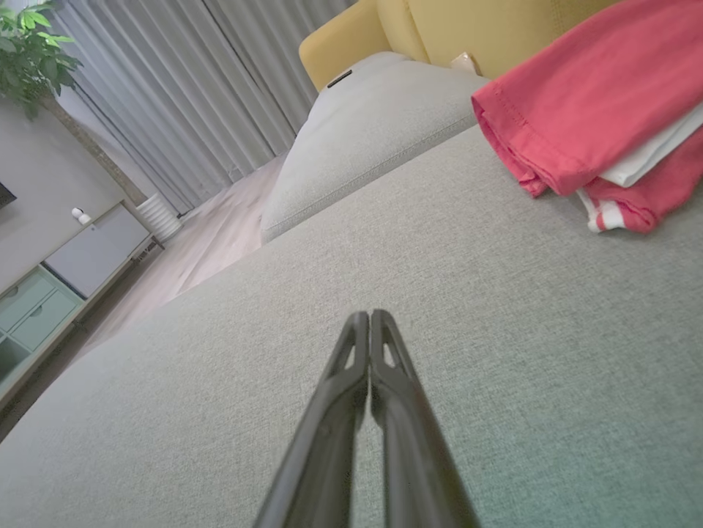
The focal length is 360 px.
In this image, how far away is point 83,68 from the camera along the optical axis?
3479 mm

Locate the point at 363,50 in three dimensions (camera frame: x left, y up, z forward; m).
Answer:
(-0.086, 1.485, 2.609)

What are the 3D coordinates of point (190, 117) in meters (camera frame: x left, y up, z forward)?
(1.604, 1.448, 3.736)

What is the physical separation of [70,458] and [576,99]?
482mm

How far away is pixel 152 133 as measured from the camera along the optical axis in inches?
149.65

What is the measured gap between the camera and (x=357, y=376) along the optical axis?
0.077 meters

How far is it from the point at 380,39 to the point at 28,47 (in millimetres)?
2606

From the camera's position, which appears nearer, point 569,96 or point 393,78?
point 569,96

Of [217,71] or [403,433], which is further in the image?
[217,71]

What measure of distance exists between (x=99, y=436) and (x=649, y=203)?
0.430 meters

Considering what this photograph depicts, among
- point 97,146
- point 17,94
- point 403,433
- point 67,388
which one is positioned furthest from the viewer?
point 97,146

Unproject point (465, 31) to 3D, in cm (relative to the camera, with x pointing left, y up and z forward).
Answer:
(-26.0, 52.8, 84.2)

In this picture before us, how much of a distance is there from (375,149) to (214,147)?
3.668 m

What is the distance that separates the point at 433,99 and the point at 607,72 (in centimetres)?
52.6

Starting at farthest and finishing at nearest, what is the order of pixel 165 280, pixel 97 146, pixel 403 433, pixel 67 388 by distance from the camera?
1. pixel 97 146
2. pixel 165 280
3. pixel 67 388
4. pixel 403 433

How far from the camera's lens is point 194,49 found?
343.7cm

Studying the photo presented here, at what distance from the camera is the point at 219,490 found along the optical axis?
195mm

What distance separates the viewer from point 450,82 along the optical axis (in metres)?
0.753

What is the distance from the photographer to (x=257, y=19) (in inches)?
131.34

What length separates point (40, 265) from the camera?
2120 millimetres

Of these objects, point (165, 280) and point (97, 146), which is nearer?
point (165, 280)

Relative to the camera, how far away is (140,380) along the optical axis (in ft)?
1.117

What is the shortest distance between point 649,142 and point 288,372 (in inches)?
9.49
